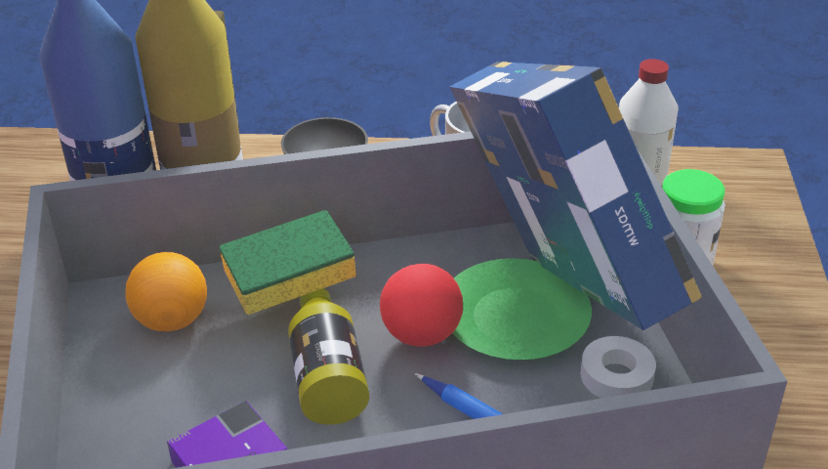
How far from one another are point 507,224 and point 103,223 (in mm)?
428

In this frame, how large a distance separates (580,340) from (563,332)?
0.020m

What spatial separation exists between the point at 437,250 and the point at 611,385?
0.876 feet

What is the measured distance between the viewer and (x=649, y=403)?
845 millimetres

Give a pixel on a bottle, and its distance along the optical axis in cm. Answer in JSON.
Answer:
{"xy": [327, 361], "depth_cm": 96.3}

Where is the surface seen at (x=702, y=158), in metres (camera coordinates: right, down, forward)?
(0.344, -0.090, 1.313)

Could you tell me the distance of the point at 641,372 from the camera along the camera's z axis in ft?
3.300

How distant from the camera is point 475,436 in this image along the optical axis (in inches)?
32.53

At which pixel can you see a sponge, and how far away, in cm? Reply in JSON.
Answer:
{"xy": [287, 261], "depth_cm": 104.6}

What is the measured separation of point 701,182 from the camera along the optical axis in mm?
1095

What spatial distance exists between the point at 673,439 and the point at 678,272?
0.133 metres

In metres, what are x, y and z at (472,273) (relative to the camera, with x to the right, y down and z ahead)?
(0.059, 0.039, 1.125)

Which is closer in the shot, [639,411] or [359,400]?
[639,411]

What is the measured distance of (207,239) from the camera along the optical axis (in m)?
1.147

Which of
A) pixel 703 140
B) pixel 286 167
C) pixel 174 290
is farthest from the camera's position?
pixel 703 140

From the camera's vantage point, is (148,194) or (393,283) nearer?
(393,283)

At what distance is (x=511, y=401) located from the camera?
1006 mm

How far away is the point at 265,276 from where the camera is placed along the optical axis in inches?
40.64

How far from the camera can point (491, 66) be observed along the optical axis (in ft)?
3.612
